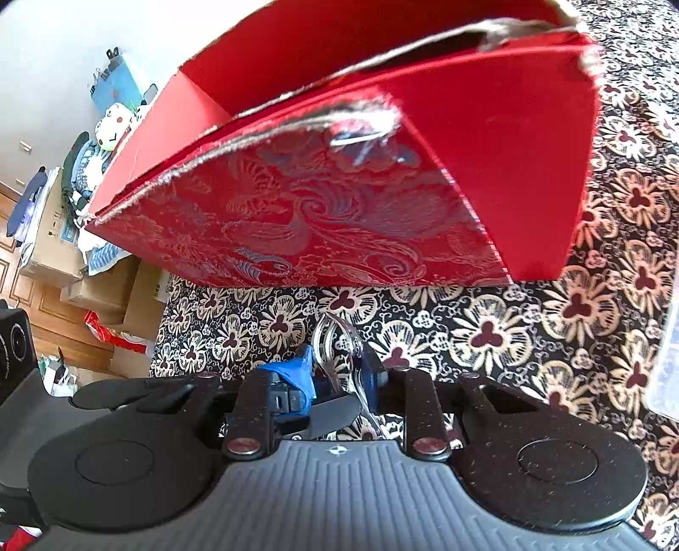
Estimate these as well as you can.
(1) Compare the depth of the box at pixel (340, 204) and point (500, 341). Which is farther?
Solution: Point (500, 341)
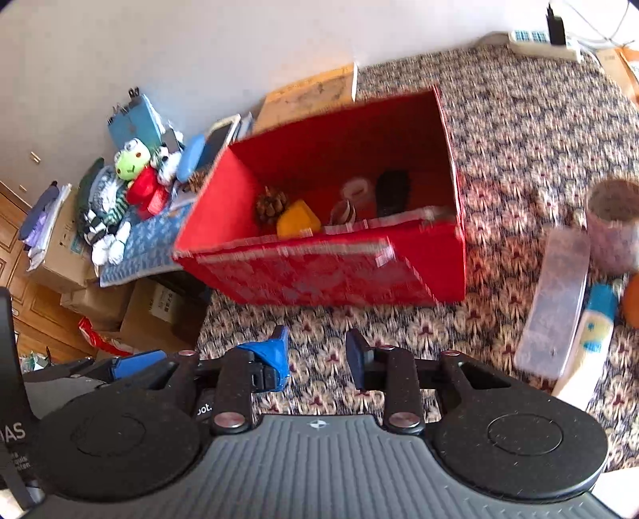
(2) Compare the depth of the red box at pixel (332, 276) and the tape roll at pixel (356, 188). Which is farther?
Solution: The tape roll
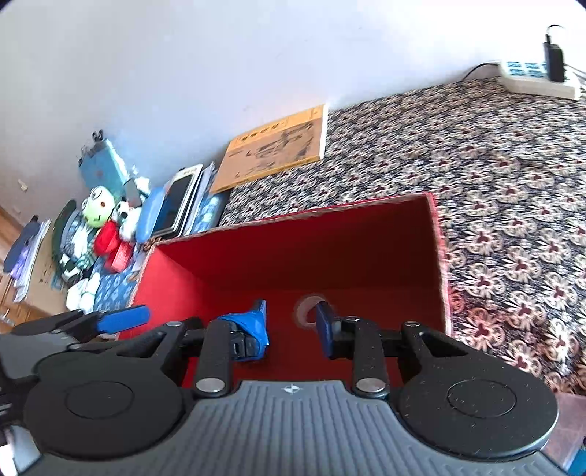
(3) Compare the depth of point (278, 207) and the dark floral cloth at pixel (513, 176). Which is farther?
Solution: Point (278, 207)
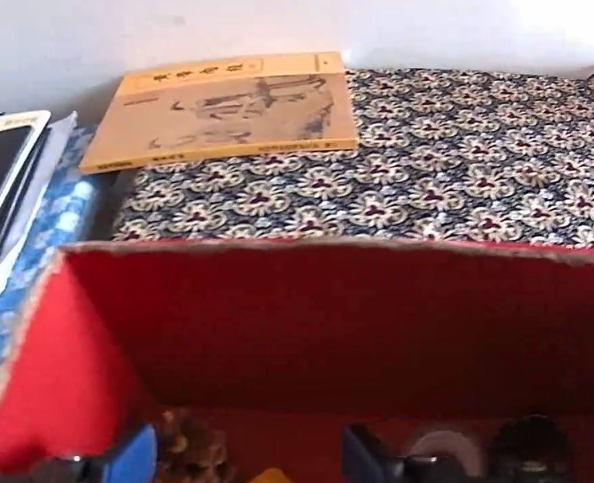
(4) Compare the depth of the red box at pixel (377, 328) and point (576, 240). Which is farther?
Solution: Point (576, 240)
